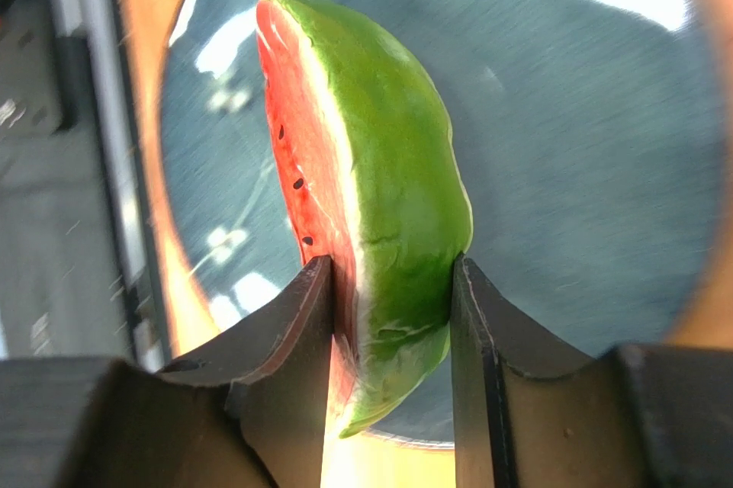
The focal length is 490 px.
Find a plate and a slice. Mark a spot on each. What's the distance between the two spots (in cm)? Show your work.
Plate: at (595, 156), depth ≈ 15.6 cm
Slice: at (377, 191), depth ≈ 12.0 cm
Offset in the image plane ≈ 7.0 cm
Depth offset = 15.6 - 12.0 = 3.6 cm
Distance = sqrt(offset in the image plane^2 + depth offset^2) = sqrt(7.0^2 + 3.6^2) = 7.9 cm
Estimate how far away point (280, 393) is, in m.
0.072
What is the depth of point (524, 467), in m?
0.059
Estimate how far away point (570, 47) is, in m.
0.152
